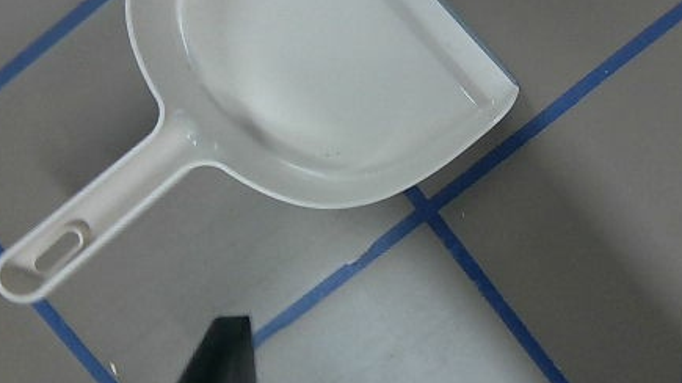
- Give the true size of the handle @ (112, 201) along its longest axis.
- 15.7 centimeters
